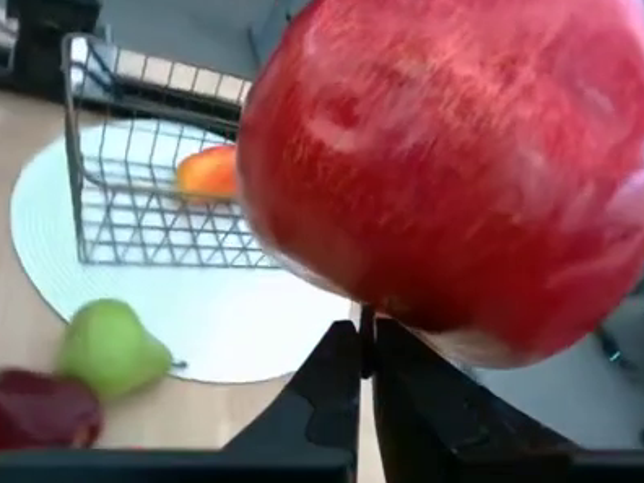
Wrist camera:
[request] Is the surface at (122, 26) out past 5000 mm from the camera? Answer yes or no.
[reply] no
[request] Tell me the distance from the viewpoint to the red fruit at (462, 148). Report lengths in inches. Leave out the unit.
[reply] 2.8
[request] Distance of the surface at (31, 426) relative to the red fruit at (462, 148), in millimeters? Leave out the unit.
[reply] 324
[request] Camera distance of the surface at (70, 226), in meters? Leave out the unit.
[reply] 0.492
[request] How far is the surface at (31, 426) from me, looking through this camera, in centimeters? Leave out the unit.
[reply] 30.3
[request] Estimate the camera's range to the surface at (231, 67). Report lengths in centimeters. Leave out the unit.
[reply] 273.3
